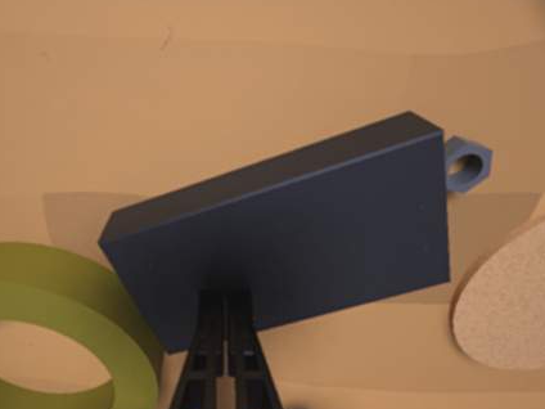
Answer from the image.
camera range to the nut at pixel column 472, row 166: 142 millimeters
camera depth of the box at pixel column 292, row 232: 122 millimeters
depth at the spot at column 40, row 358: 163 millimeters
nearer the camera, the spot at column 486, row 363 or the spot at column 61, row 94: The spot at column 61, row 94
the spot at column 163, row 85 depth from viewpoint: 117 millimeters
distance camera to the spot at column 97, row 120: 119 millimeters
